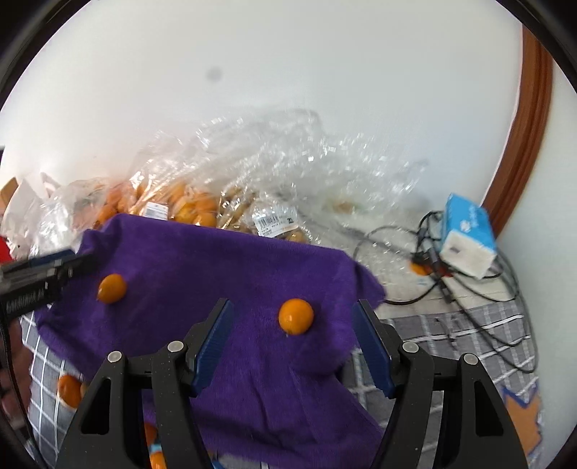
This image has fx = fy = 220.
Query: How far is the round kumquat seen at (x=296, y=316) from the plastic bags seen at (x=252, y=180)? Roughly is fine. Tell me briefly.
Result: Best guess: 8in.
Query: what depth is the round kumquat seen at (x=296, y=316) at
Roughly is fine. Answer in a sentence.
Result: The round kumquat seen at (x=296, y=316) sits about 7in away.
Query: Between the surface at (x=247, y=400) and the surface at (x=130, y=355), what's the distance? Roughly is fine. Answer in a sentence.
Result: It comes to 5in.
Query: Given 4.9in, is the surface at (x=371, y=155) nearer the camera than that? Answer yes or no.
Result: No
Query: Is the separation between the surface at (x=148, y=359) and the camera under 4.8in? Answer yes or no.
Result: Yes
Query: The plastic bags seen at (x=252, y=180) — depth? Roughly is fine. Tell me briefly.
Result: Depth: 11in.
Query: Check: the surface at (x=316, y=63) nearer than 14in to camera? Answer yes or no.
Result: Yes
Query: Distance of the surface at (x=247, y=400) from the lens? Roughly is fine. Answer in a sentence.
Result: Its depth is about 6in.
